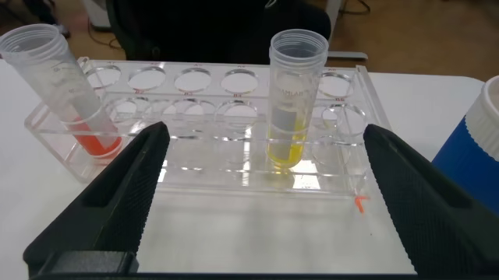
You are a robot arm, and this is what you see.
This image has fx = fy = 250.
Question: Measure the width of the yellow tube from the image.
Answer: 2.9 cm

